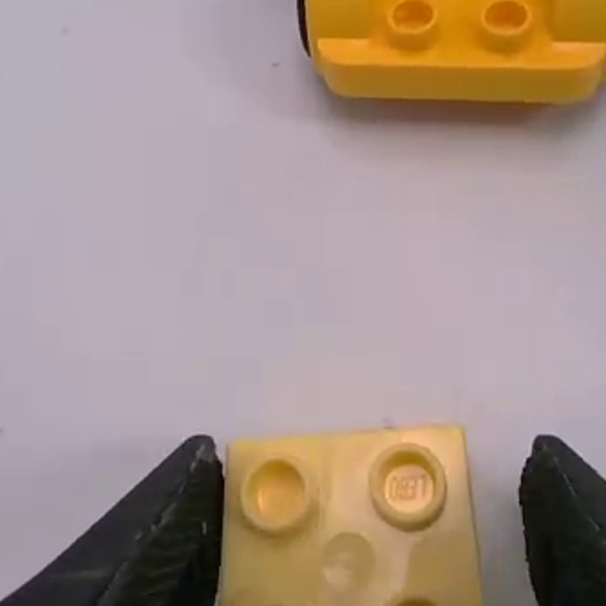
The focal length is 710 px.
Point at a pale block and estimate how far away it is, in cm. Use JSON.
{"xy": [348, 565], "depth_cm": 8.5}
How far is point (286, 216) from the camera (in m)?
0.14
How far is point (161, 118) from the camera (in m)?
0.15
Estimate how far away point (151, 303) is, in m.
0.13
